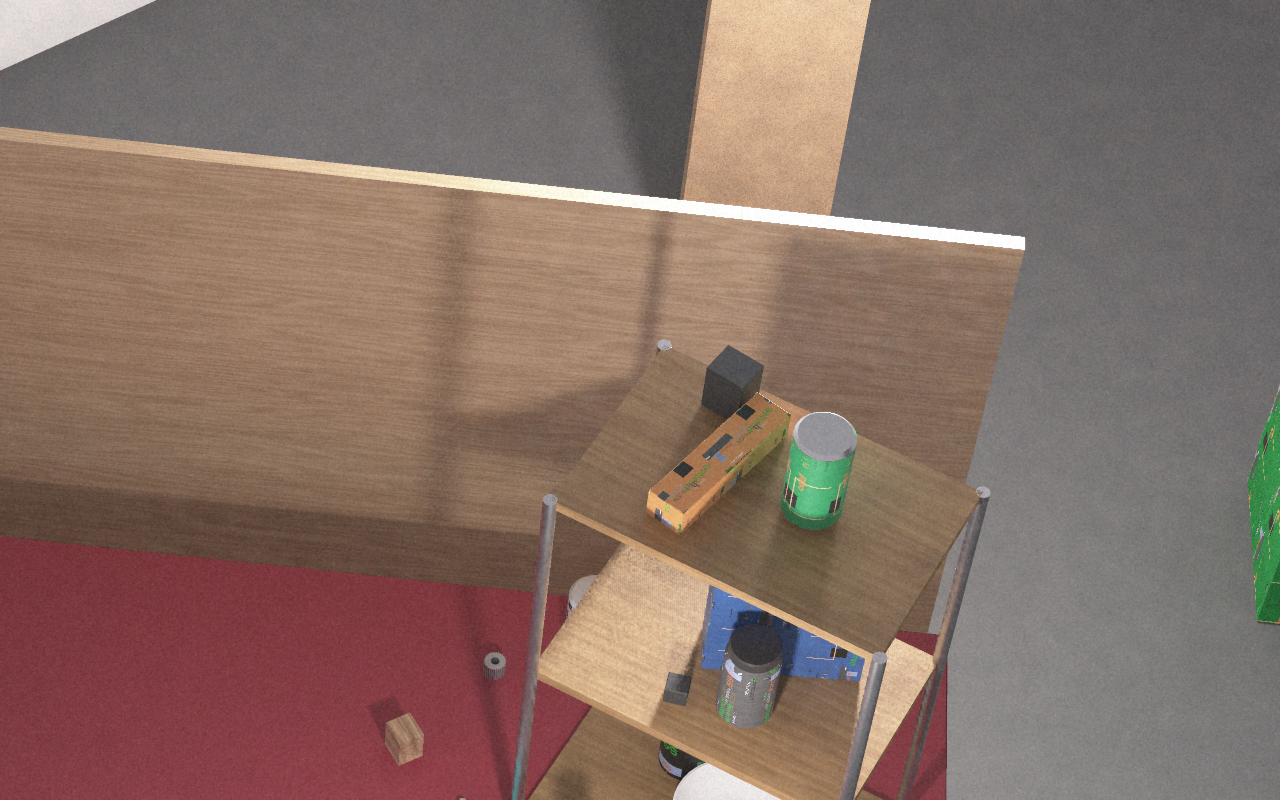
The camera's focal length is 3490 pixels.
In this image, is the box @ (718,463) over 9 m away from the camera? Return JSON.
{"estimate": false}
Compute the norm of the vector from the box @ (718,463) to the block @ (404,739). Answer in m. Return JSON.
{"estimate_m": 0.68}
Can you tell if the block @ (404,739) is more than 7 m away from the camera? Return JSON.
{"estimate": false}
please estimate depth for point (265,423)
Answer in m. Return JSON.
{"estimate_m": 4.42}
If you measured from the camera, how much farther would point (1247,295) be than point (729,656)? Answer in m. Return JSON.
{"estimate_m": 2.14}
